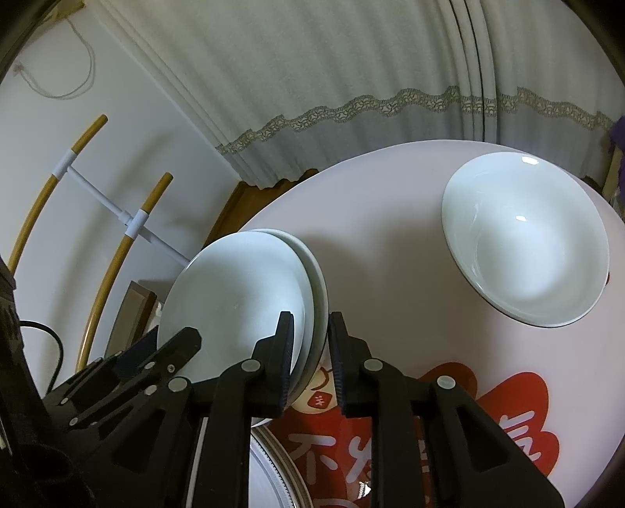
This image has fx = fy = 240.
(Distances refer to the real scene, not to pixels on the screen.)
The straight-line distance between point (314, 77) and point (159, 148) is 0.984m.
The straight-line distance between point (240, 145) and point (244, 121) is 0.168m.
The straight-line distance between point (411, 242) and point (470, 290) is 0.064m.
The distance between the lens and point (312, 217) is 0.252m.
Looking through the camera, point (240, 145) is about 1.243m away.
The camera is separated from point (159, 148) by 1.134m.
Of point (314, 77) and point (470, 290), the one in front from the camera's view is point (470, 290).
